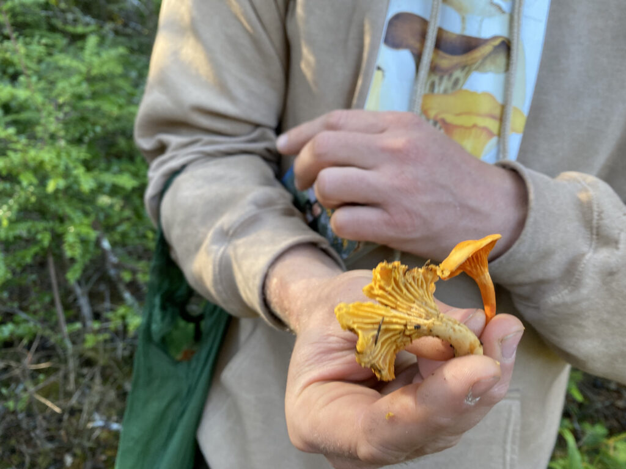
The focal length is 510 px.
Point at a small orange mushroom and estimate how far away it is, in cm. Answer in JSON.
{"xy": [473, 267], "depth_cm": 25.6}
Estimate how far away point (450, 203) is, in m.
0.33
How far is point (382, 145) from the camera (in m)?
0.33
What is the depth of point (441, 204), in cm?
32.4
